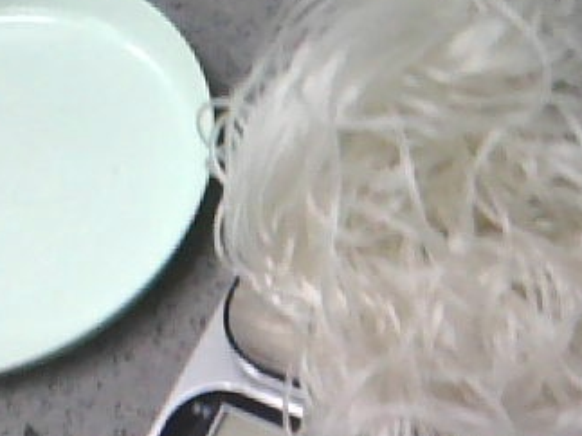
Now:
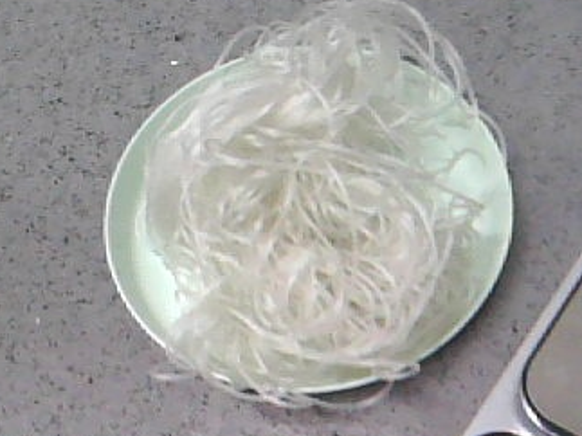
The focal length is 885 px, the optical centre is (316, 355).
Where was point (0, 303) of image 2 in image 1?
out of view
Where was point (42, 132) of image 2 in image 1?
out of view
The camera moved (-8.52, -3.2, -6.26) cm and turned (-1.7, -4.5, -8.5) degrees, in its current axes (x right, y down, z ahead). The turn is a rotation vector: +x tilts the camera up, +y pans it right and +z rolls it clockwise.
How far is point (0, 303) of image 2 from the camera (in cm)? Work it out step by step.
Match in image 1: out of view, so can't triangulate
Estimated depth ≈ 41.3 cm
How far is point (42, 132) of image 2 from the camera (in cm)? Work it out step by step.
Match in image 1: out of view, so can't triangulate
Estimated depth ≈ 45.1 cm
